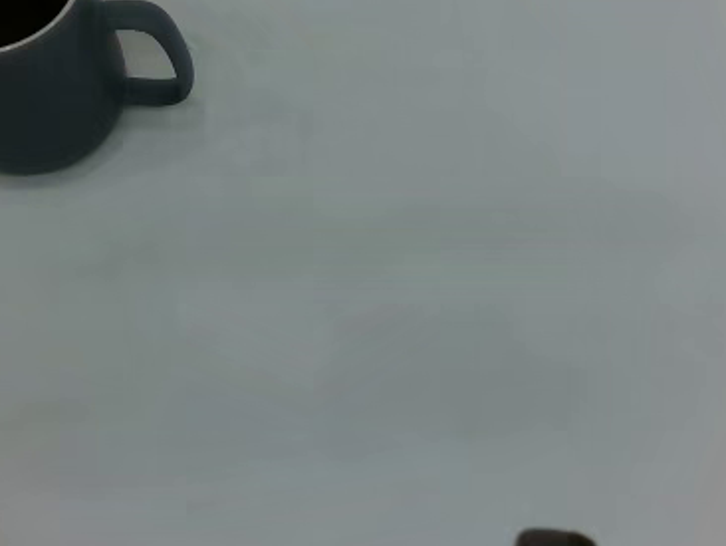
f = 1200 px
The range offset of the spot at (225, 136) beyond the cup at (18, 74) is 78mm.
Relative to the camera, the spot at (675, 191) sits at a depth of 586mm.
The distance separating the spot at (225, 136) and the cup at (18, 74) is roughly 113mm.
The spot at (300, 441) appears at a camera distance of 511mm.
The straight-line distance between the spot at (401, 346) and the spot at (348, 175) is 95mm.
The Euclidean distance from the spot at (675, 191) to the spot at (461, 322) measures 128mm.
